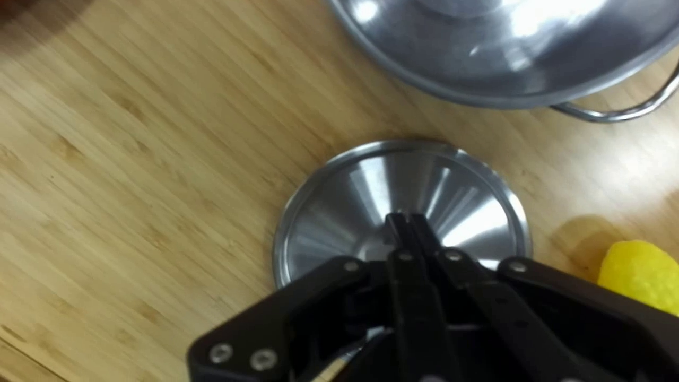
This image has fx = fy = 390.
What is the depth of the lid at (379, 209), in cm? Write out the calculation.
Physical size ≈ 10.6 cm
Opposite edges: (280, 218), (516, 197)
Apparent size = sqrt((516 - 280)^2 + (218 - 197)^2) = 237 px
Depth = focal length * physical size / apparent size = 390 * 10.6 / 237 = 17.4 cm
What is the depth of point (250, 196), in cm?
18.3
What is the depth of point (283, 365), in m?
0.086
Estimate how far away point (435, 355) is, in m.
0.076
